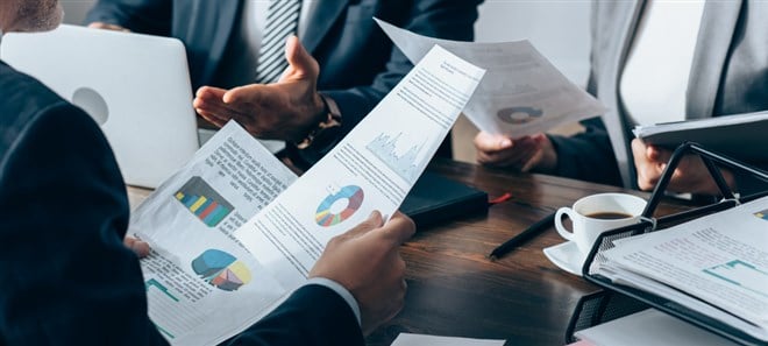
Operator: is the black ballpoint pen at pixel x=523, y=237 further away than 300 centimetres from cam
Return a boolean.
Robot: false
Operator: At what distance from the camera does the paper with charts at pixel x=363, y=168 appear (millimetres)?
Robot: 1328 millimetres
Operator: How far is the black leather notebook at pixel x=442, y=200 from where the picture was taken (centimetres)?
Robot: 151.1 centimetres
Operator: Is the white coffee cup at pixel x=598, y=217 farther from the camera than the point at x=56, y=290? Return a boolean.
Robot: true
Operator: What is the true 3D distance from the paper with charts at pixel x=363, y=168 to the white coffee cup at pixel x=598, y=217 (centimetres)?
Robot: 27.0 centimetres
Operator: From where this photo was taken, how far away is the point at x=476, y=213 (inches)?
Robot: 60.4 inches
